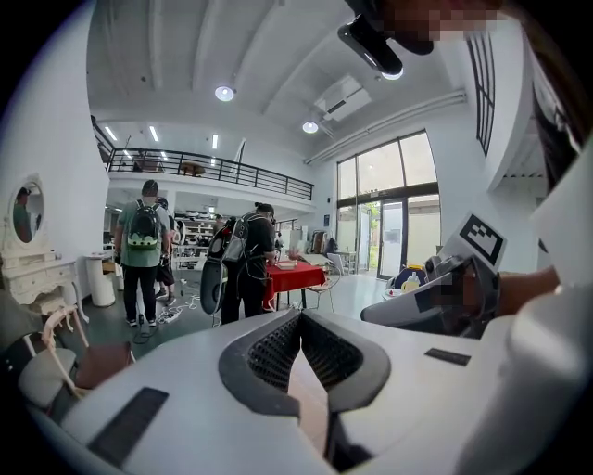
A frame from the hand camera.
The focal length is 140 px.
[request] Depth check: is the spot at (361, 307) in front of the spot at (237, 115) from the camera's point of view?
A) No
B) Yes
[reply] B
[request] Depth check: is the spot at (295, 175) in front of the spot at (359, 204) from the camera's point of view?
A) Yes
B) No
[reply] B
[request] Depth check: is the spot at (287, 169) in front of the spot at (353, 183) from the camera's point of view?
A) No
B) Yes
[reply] A
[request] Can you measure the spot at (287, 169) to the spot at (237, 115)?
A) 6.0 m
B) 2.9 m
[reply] B
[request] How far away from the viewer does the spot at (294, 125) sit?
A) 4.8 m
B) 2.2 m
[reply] A
